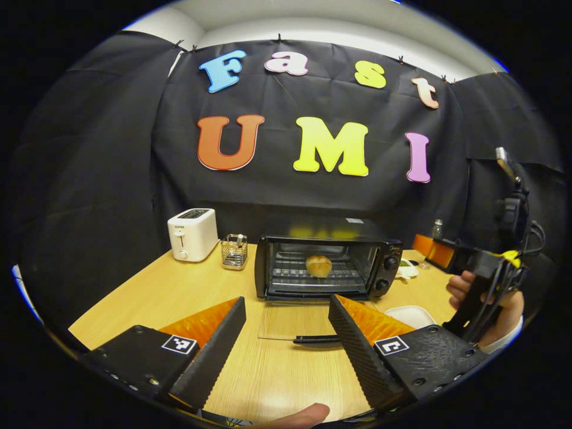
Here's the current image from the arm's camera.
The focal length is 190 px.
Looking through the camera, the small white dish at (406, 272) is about 50cm away.
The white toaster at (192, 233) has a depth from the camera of 54cm.
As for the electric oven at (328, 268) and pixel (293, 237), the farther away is the electric oven at (328, 268).
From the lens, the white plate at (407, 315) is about 32cm away.
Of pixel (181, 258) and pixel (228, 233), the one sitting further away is pixel (228, 233).
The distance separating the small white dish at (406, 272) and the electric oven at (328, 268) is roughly 29cm.
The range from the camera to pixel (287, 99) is 68cm.
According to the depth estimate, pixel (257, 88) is 66cm from the camera.
